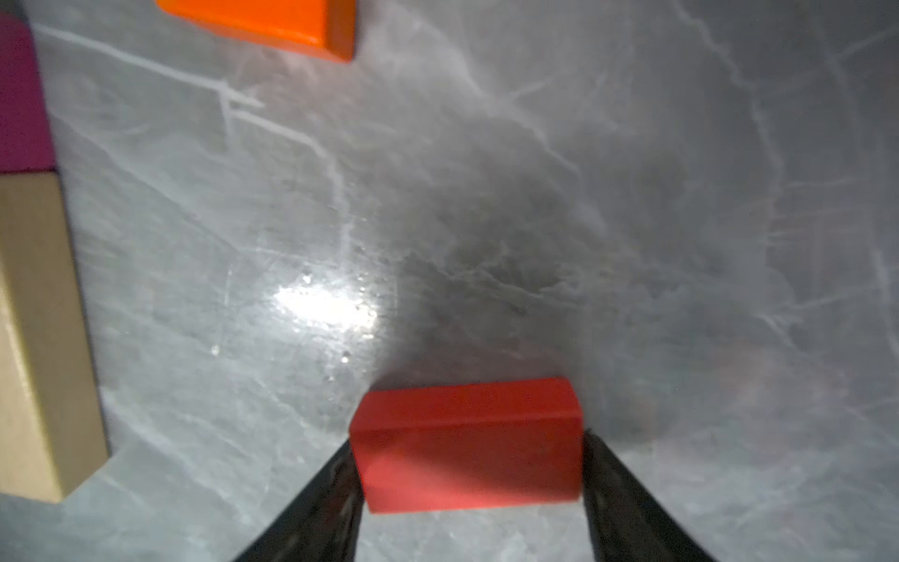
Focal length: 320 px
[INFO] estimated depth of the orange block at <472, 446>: 8 centimeters
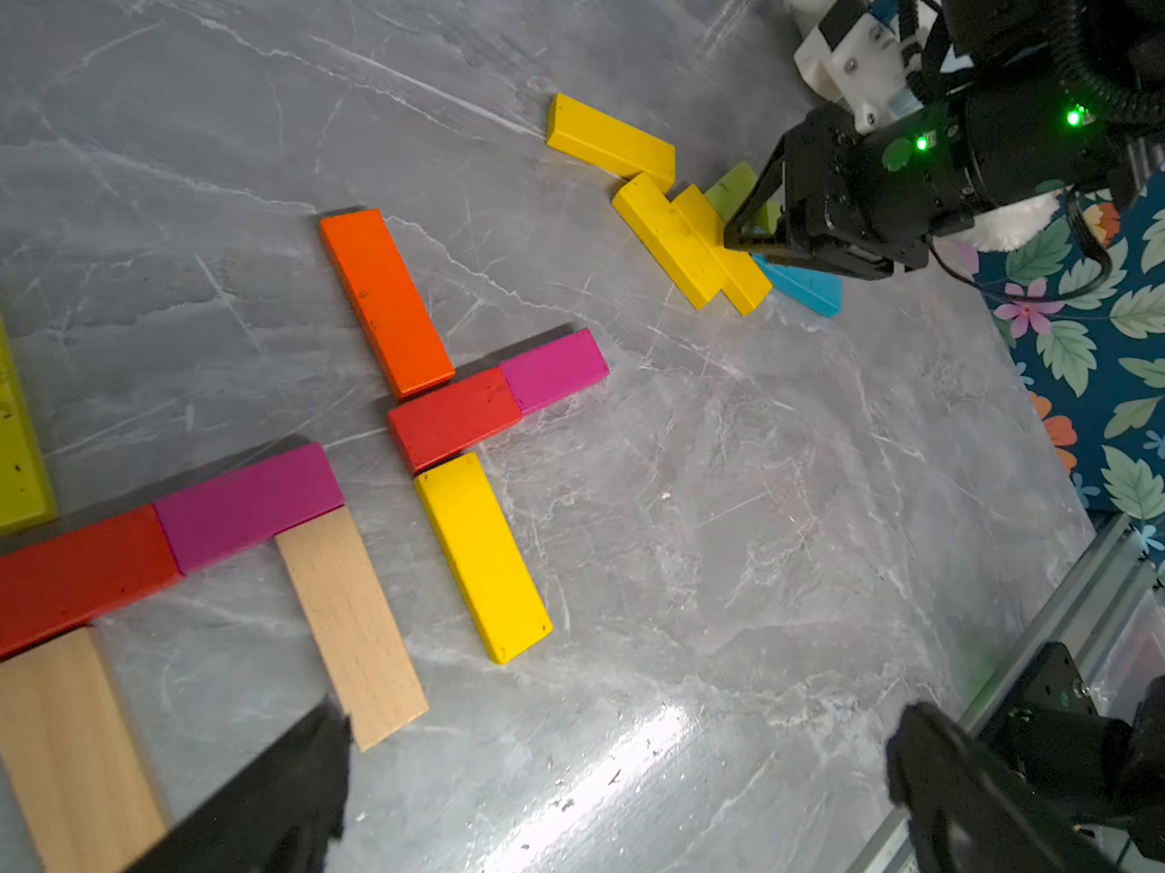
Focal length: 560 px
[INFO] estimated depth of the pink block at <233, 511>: 23 centimeters
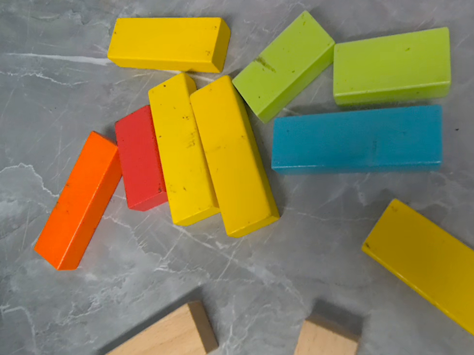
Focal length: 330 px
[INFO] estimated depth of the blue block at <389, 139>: 17 centimeters
